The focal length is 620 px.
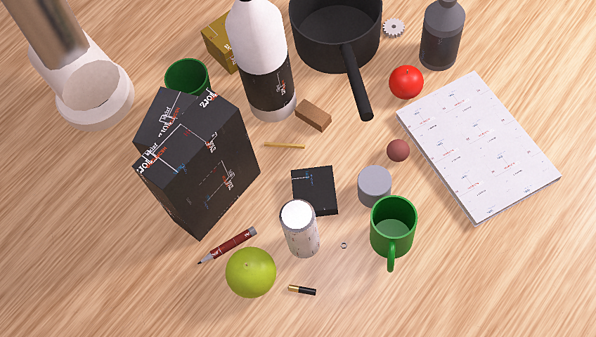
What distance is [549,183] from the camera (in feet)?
3.38

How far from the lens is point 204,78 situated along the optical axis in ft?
3.62

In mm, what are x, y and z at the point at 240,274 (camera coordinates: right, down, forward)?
(-88, 161, 941)

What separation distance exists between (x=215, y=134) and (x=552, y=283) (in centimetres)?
56.7

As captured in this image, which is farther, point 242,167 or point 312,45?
point 312,45

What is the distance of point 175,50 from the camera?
1228 mm

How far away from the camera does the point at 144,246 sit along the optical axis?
1.05 metres

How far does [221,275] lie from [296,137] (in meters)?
0.28

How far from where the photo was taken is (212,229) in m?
1.05

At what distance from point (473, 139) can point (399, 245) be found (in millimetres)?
250

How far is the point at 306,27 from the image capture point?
121.8 cm

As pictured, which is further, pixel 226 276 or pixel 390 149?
pixel 390 149

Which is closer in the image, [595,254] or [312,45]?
[595,254]

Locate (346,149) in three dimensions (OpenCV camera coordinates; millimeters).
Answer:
(86, -34, 1097)

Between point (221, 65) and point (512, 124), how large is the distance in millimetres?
547

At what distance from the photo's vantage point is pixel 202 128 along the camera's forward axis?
0.89m

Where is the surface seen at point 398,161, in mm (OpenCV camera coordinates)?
(173, -11, 1060)

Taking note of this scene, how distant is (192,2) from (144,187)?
0.42 metres

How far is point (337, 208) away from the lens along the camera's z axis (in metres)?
1.02

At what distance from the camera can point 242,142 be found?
3.179ft

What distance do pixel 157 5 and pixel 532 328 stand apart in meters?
0.93
